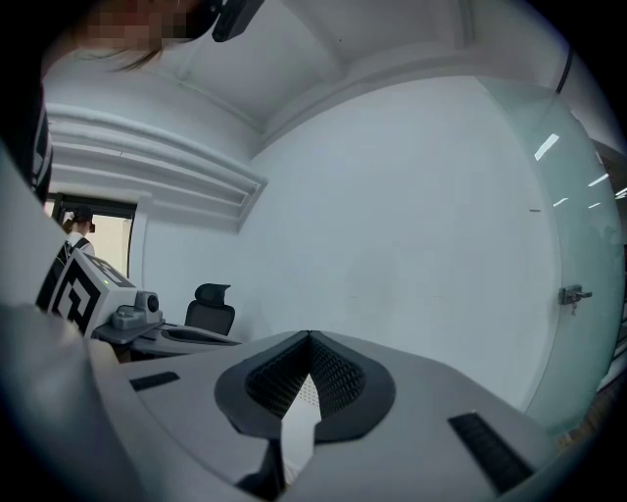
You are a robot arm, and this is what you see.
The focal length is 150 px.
Compute the depth of the point at (354, 323) in camera coordinates. I need it in inches. Number only.
Answer:
30.8
Compute the depth of the point at (249, 207) in camera coordinates. I need it in inches. Number only.
Answer:
56.1
Compute the depth of the plain white wall seen at (392, 216) in camera coordinates. I need it in inches. Number only.
Answer:
27.7
Compute the depth of the point at (396, 271) in camera coordinates. I need it in inches. Number only.
Answer:
26.9
Compute the depth of the point at (270, 139) in camera coordinates. I need it in inches. Number only.
Answer:
60.3
Compute the depth of the point at (371, 299) in camera coordinates. I need it in inches. Number only.
Answer:
29.1
Estimate depth: the point at (374, 278). I need it in inches. Number only.
Answer:
29.1
From the camera, how far is the point at (257, 230)? I need it in inches. Number only.
Answer:
51.8
